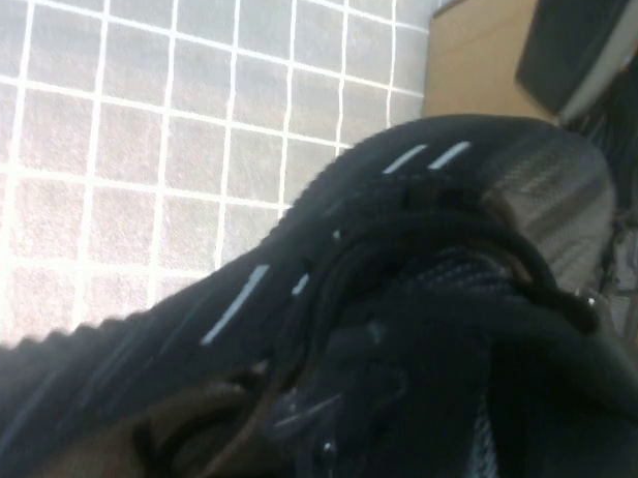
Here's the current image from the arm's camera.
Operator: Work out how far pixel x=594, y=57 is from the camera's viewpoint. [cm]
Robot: Roughly 14.2 centimetres.
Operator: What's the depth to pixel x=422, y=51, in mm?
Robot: It's 461 millimetres away.
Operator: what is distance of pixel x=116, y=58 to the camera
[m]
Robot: It's 0.356 metres away.
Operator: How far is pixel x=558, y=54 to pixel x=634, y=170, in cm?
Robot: Looks like 33.2 centimetres.
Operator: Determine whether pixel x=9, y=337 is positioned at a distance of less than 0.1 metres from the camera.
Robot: no
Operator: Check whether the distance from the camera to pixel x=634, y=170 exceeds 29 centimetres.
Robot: yes
